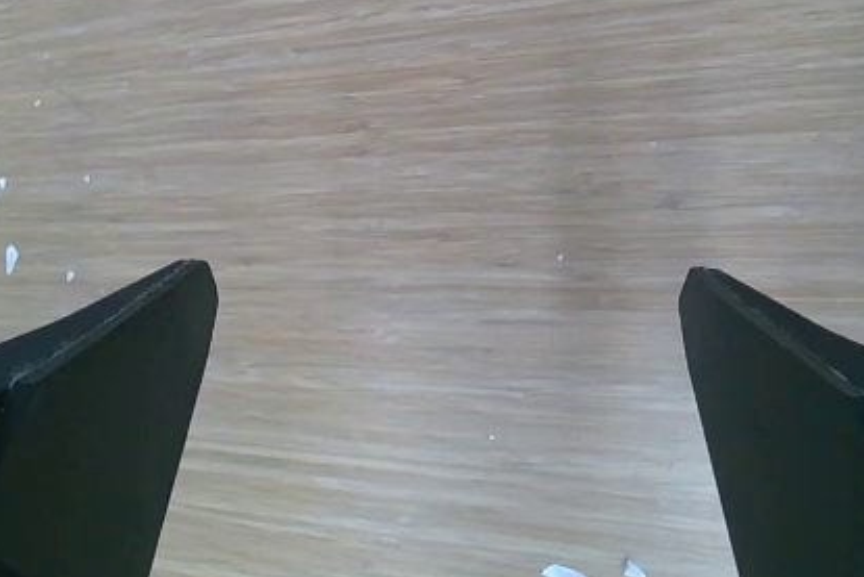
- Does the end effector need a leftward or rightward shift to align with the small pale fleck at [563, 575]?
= right
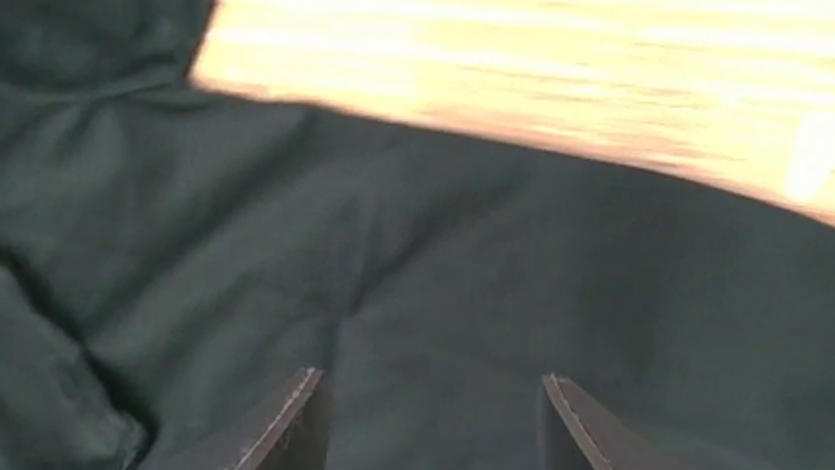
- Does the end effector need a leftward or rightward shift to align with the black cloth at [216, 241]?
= left
